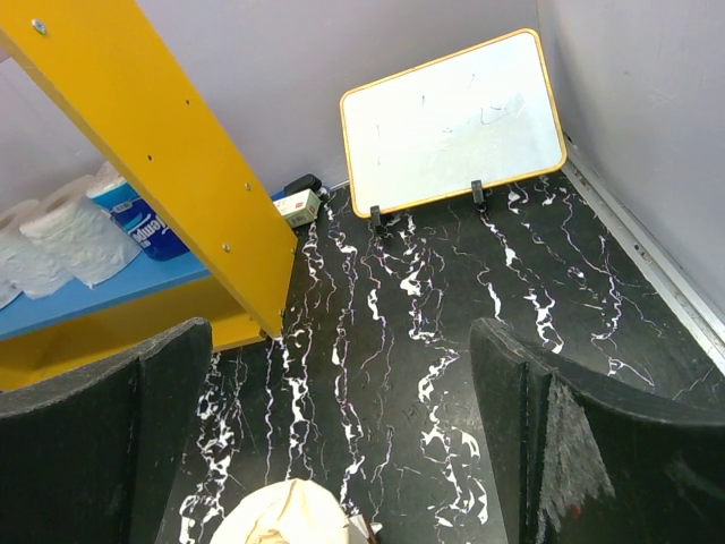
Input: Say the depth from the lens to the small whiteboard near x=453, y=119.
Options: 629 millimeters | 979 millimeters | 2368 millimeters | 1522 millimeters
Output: 629 millimeters
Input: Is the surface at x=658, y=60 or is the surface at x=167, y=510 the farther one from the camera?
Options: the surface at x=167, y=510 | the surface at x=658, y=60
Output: the surface at x=167, y=510
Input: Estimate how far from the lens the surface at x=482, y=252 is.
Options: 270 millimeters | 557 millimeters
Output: 557 millimeters
